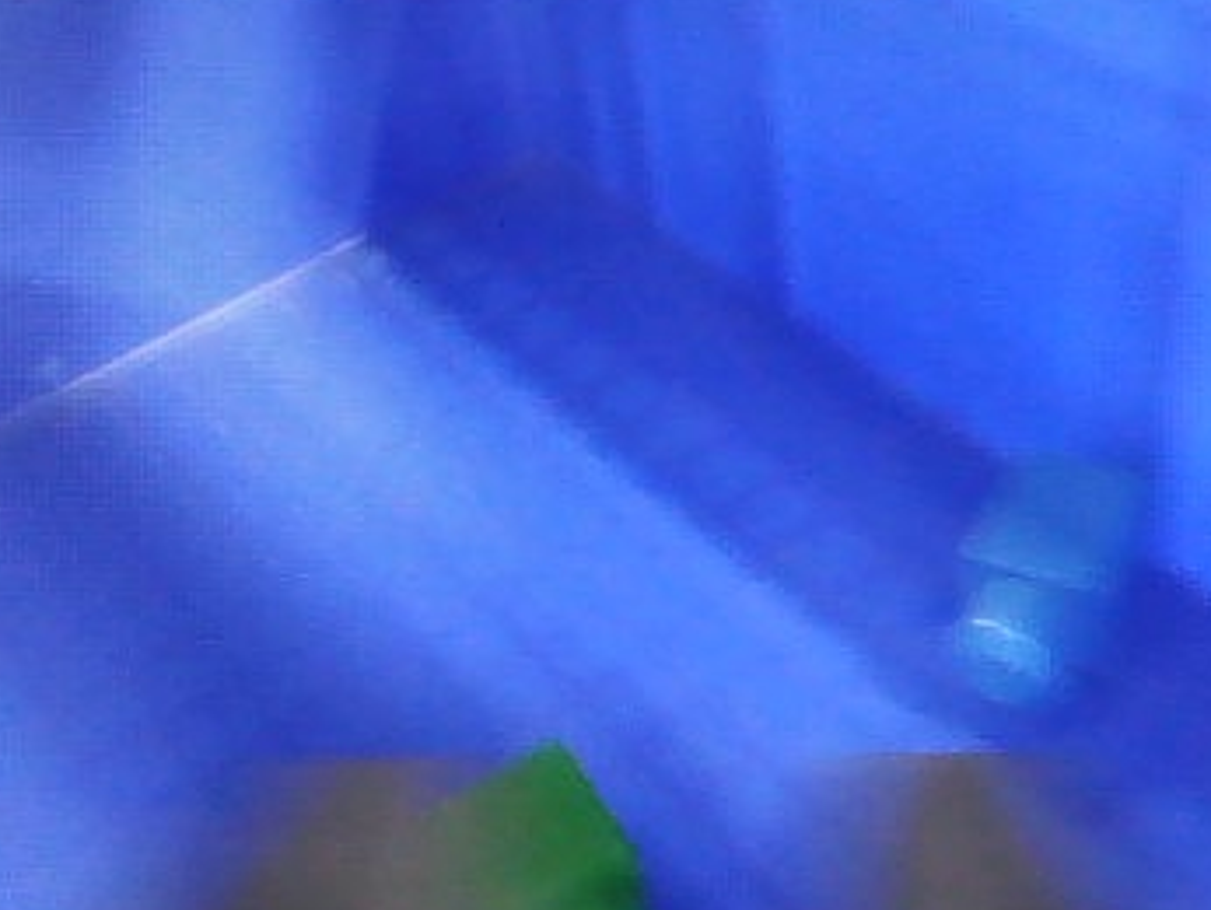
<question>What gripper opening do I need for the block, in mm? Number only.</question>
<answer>36</answer>
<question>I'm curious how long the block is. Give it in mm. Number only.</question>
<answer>59</answer>
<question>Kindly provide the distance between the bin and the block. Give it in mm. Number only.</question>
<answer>95</answer>
